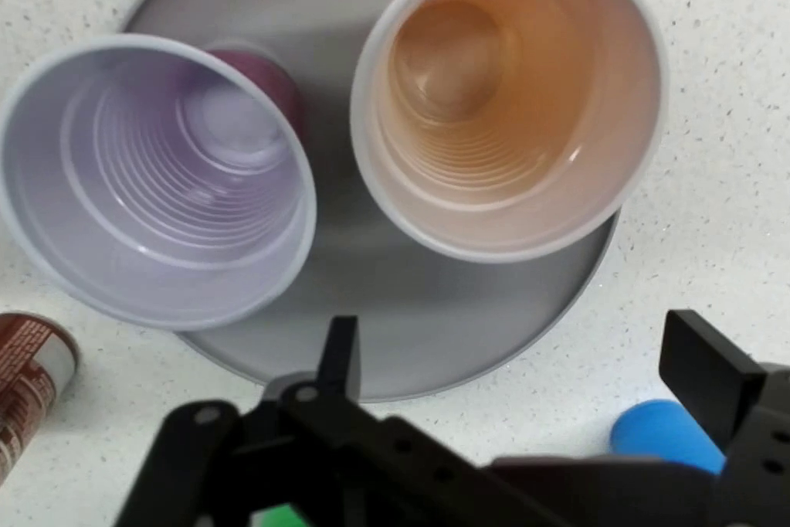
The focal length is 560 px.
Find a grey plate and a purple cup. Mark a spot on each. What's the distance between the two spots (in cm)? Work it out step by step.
Grey plate: pixel (452, 314), depth ≈ 33.6 cm
Purple cup: pixel (154, 176), depth ≈ 23.8 cm
Gap in the image plane ≈ 14.9 cm
Depth gap = 33.6 - 23.8 = 9.8 cm
Distance = √(gap in the image plane² + depth gap²) = √(14.9² + 9.8²) = 17.8 cm
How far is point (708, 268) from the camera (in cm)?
34.0
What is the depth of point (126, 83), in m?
0.209
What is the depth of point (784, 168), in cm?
31.0
